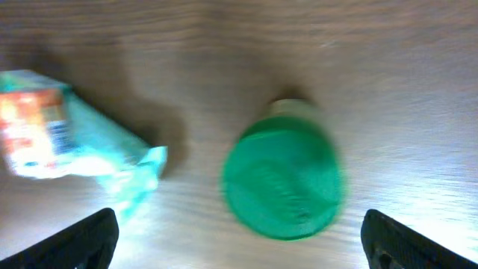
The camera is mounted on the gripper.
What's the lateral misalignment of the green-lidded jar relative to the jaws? right: 21 millimeters
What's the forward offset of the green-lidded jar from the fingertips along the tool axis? 19 millimeters
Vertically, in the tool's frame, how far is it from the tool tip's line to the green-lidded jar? up: 8 millimeters
